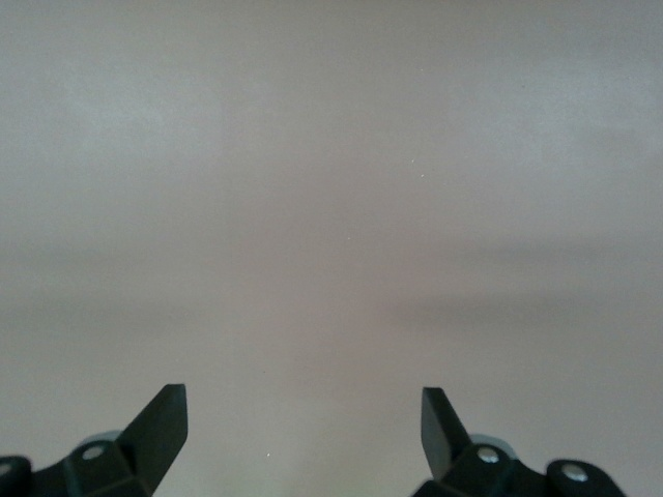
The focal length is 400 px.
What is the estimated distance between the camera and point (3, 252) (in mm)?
546

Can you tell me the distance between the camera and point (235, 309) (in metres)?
0.564

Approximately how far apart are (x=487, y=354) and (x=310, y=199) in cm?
33.7

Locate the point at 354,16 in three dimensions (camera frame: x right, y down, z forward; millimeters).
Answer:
(25, -283, 482)

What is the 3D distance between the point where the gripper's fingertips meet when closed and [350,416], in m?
0.477

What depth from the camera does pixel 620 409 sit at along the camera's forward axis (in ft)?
1.943

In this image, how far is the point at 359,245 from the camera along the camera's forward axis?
543 mm

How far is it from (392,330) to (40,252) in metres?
0.499

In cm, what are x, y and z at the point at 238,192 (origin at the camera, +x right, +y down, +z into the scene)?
(-12.6, -7.6, 52.8)

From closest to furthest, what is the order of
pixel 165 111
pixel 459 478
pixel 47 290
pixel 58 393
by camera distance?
1. pixel 459 478
2. pixel 165 111
3. pixel 47 290
4. pixel 58 393

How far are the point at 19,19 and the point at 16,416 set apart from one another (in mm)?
555

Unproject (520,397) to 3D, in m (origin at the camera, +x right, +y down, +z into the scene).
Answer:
(0.276, 0.218, 0.590)

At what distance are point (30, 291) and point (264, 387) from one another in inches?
14.06

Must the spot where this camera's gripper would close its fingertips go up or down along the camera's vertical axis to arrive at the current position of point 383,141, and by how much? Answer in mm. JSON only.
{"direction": "up", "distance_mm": 199}

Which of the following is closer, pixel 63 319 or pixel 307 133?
pixel 307 133

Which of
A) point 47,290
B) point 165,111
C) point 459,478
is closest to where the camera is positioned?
point 459,478

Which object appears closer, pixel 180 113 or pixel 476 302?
pixel 180 113

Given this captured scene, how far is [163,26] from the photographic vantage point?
1.592 ft

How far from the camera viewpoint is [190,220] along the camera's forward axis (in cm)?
53.6

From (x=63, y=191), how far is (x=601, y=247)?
2.387ft

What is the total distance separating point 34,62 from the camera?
1.621 feet

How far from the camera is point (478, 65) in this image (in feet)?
1.617

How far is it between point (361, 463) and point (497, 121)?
1.749 feet

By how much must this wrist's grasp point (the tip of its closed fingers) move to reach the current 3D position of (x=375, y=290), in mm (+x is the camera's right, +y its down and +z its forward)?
(68, -4, 392)

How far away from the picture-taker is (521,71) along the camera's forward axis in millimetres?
494

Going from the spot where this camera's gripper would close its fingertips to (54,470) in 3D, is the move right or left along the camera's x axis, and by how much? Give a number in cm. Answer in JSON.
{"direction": "left", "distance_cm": 6.2}

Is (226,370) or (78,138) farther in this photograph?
(226,370)
